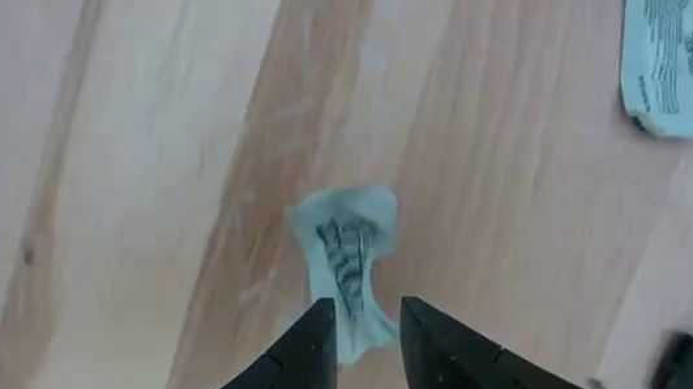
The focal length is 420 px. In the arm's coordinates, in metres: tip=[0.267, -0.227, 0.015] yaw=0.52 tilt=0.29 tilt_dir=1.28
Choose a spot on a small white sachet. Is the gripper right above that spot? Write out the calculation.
Small white sachet: pixel (343, 219)
Spot straight below the gripper: (341, 285)
Gap right in the image ≈ 0.002 m
Gap up in the image ≈ 0.021 m
Image right, in the arm's axes = (cos(yaw), sin(yaw)) = (cos(0.52), sin(0.52)) = (0.868, 0.497)
Image up, in the arm's axes = (-sin(yaw), cos(yaw)) = (-0.497, 0.868)
Move = gap right × image right + gap up × image up = 0.002 × (0.868, 0.497) + 0.021 × (-0.497, 0.868) = (-0.009, 0.019) m
New position = tip + move = (0.267, -0.227) + (-0.009, 0.019) = (0.258, -0.208) m
Length of the move = √((-0.009)² + 0.019²) = 0.021 m
Lined up (within 0.02 m)? 0.021 ≥ 0.02, so no
